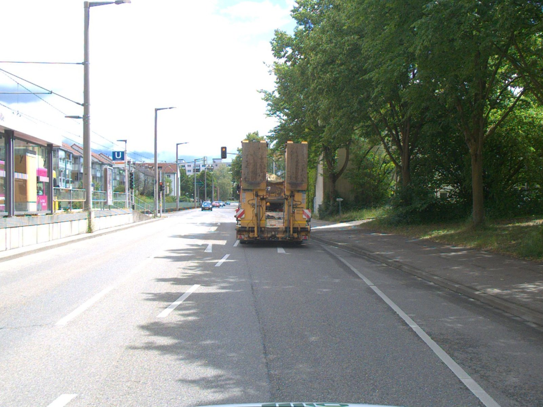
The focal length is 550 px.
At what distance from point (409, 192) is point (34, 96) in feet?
57.4

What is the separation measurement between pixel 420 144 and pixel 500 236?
9.83m

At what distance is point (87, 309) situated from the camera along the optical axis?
7901 millimetres

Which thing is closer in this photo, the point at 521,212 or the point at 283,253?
the point at 283,253

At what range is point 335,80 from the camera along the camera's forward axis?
55.6 feet

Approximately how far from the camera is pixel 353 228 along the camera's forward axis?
95.1 feet

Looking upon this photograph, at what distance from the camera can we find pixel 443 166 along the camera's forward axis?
27.5 metres

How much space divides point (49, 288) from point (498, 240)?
1229 centimetres

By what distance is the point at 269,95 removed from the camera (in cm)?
3987

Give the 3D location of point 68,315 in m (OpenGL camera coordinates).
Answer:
(-2.79, -1.46, -7.55)

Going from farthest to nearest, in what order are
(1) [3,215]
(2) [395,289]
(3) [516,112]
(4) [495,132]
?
(4) [495,132] → (3) [516,112] → (1) [3,215] → (2) [395,289]

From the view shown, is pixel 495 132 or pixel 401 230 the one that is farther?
pixel 401 230

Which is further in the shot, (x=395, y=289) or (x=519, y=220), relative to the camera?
(x=519, y=220)

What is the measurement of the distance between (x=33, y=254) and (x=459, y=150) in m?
19.9

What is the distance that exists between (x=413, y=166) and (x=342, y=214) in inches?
446

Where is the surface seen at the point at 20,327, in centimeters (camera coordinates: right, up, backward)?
(-307, -145, -676)

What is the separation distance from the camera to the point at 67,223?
20267 mm

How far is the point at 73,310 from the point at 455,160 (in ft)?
74.1

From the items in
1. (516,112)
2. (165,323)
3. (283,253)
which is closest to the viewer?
(165,323)

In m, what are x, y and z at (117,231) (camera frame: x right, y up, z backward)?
(-7.40, -1.29, -26.45)

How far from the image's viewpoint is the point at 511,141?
2222 centimetres

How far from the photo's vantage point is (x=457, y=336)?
6417 millimetres

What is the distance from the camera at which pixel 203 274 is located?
39.1 ft
